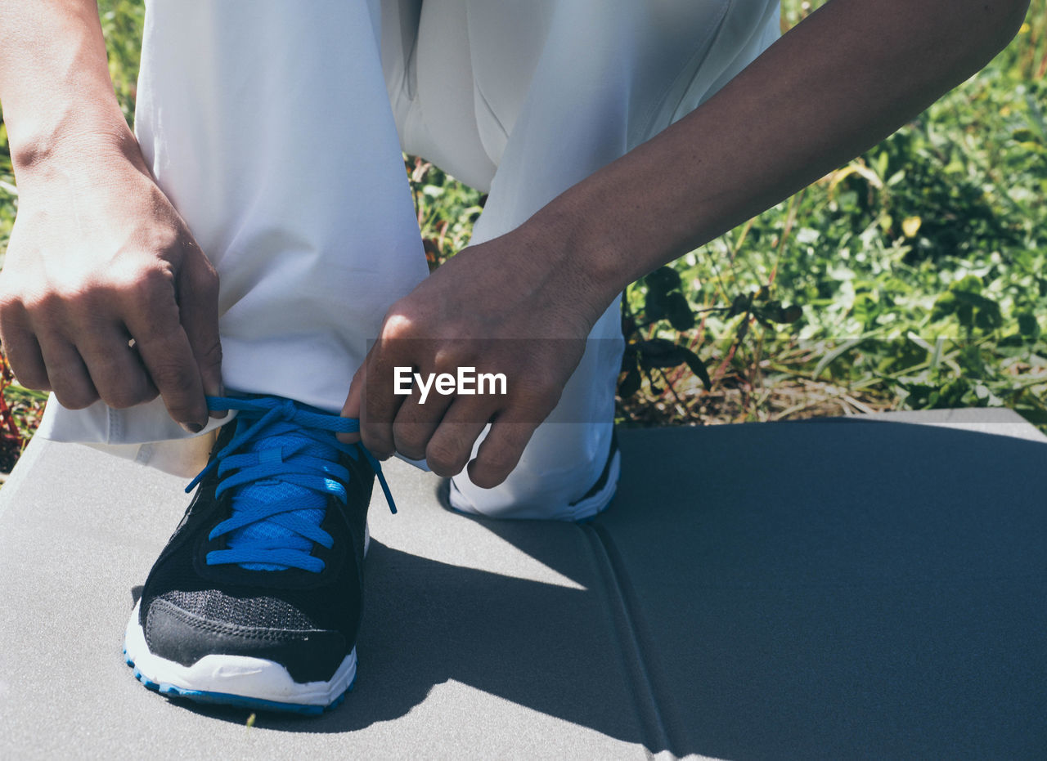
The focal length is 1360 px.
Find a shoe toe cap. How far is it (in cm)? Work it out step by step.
Pixel: (241, 640)
Edge pixels: (145, 625), (343, 659)
Size in the image = sqrt((343 - 145)^2 + (659 - 625)^2) = 201 px
Real size: about 8.8 cm
Depth = focal length * real size / size in the image = 1360 * 8.8 / 201 = 59.5 cm
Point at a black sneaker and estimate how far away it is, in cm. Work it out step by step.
Pixel: (262, 566)
Edge pixels: (217, 701), (315, 409)
Size in the image = sqrt((315 - 217)^2 + (701 - 409)^2) = 308 px
Real size: about 14.1 cm
Depth = focal length * real size / size in the image = 1360 * 14.1 / 308 = 62.3 cm
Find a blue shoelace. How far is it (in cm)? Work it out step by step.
Pixel: (280, 481)
Edge pixels: (258, 569), (301, 405)
Size in the image = sqrt((301 - 258)^2 + (569 - 405)^2) = 170 px
Real size: about 8.1 cm
Depth = focal length * real size / size in the image = 1360 * 8.1 / 170 = 64.8 cm
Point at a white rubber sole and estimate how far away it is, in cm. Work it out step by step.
Pixel: (236, 674)
Edge pixels: (128, 664), (352, 685)
Size in the image = sqrt((352 - 128)^2 + (685 - 664)^2) = 225 px
Real size: about 9.8 cm
Depth = focal length * real size / size in the image = 1360 * 9.8 / 225 = 59.2 cm
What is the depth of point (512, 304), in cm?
60.1
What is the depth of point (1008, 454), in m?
0.88
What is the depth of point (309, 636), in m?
0.60
